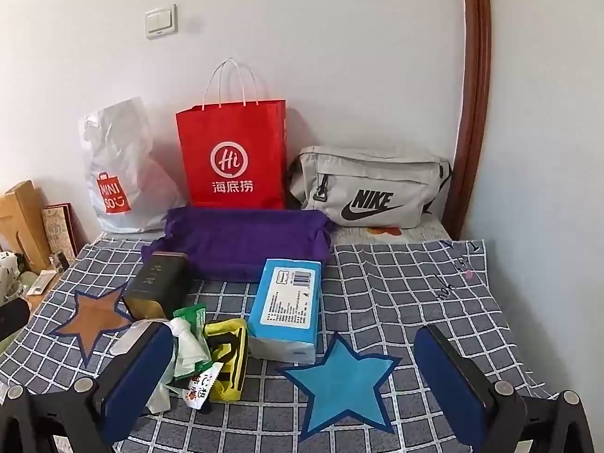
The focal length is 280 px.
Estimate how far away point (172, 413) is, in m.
0.291
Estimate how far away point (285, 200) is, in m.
0.670
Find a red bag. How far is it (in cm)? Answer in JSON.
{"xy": [233, 145], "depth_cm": 57.4}
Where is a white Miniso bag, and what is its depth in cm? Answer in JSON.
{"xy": [133, 193], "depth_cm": 54.7}
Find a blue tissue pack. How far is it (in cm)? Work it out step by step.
Pixel: (284, 316)
Edge pixels: (252, 308), (318, 313)
Size in pixels = sqrt((318 - 252)^2 + (313 - 308)^2) = 66 px
Real size: about 8.9 cm
Distance from the camera = focal length * real size / size in pixels = 280 * 8.9 / 66 = 37.8 cm
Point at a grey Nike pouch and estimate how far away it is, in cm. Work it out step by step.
Pixel: (358, 187)
Edge pixels: (368, 226), (371, 152)
Size in pixels = sqrt((371 - 368)^2 + (226 - 152)^2) = 74 px
Real size: about 16.9 cm
Distance from the camera = focal length * real size / size in pixels = 280 * 16.9 / 74 = 63.9 cm
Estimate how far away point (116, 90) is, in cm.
58.5
